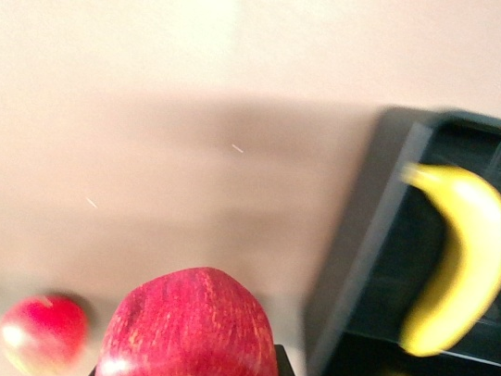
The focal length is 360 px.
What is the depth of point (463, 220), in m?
0.272
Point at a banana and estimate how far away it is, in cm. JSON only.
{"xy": [467, 282], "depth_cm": 29.0}
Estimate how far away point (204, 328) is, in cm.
10.8
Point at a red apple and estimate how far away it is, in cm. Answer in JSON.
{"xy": [44, 326], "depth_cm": 33.8}
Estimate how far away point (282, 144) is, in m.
0.297
